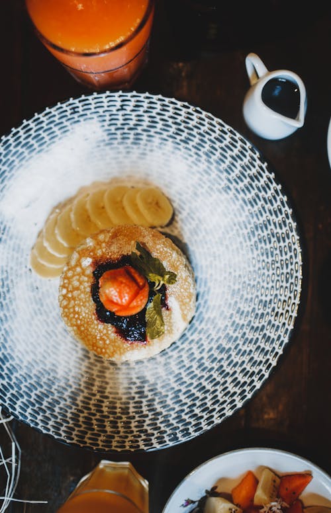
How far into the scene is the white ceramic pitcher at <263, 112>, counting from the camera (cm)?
About 52.9 centimetres.

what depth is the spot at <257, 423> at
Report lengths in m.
0.573 metres or so.

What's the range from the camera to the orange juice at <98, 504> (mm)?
Approximately 535 millimetres.

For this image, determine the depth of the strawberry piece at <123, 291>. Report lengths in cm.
Maybe 49.5 centimetres.

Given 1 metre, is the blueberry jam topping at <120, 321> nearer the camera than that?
yes

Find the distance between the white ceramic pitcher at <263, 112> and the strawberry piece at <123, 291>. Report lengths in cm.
roughly 17.4 centimetres

